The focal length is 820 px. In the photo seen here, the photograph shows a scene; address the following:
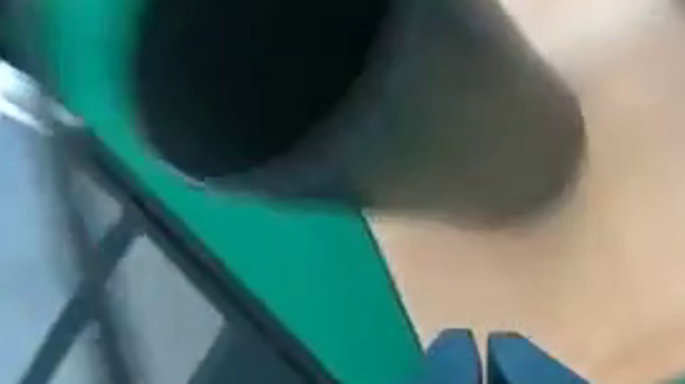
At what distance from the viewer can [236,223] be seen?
0.382 meters

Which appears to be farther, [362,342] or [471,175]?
[362,342]

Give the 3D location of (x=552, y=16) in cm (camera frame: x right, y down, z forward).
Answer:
(7.2, -6.0, 27.7)

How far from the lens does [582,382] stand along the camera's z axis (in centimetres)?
8.4

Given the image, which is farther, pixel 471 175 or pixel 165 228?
pixel 165 228

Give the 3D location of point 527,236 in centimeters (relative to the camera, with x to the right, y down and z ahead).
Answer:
(6.2, 1.5, 27.0)

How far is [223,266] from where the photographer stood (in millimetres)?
385

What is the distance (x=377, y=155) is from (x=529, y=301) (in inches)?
4.64

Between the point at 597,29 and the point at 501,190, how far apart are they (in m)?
0.075

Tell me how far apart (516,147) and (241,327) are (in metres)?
0.200

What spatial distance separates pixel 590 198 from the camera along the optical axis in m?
0.260

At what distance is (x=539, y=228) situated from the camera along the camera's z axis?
0.268 meters

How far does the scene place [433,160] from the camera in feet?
0.615

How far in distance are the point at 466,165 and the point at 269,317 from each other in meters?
0.183

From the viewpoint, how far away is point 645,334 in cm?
24.3

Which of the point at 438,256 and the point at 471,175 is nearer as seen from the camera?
the point at 471,175

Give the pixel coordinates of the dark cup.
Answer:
[302,26]

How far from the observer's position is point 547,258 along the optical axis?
0.868 feet
